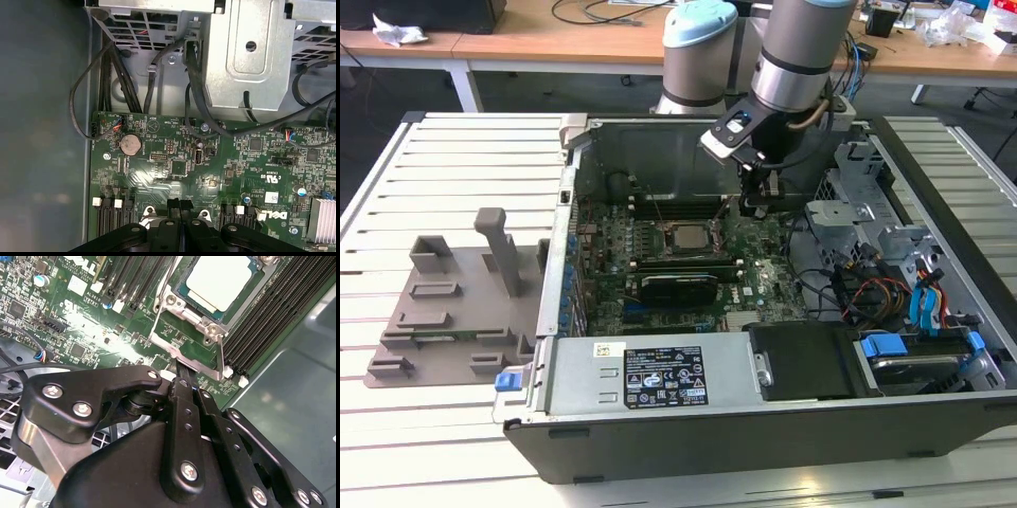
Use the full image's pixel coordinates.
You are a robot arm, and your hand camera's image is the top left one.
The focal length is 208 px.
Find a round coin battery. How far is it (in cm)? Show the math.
Pixel: (130, 143)
Edge pixels: (122, 137), (138, 152)
Size in the image = √((138 − 122)² + (152 − 137)²) = 22 px
Actual size ≈ 2.1 cm
Depth = focal length × actual size / size in the image = 208 × 2.1 / 22 = 19.9 cm
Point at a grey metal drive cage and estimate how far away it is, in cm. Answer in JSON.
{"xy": [246, 57], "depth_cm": 11.9}
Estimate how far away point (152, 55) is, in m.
0.217
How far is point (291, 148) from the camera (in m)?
0.208
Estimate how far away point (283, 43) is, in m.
0.118
